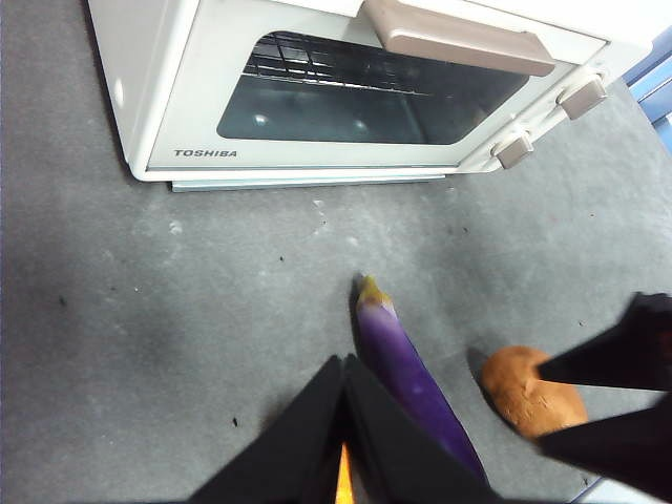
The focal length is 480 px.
Depth to the eggplant at pixel (404, 361), please. [metres] Roughly is fine. Tell me briefly.
Answer: 0.33 metres from the camera.
camera distance: point (605, 332) less than point (40, 58)? Yes or no?
Answer: yes
From where the camera is, is point (338, 257) the more distant one compared to point (191, 145)? Yes or no?
Answer: yes
Where along the depth axis is point (605, 357), counting from the camera in metres? Roughly is fine. Answer in a sentence.
Answer: Its depth is about 0.28 metres.
What's the z-distance of point (252, 306) from the camera in metres? Roughly is fine. Answer in a sentence.
Answer: It's about 0.34 metres away.
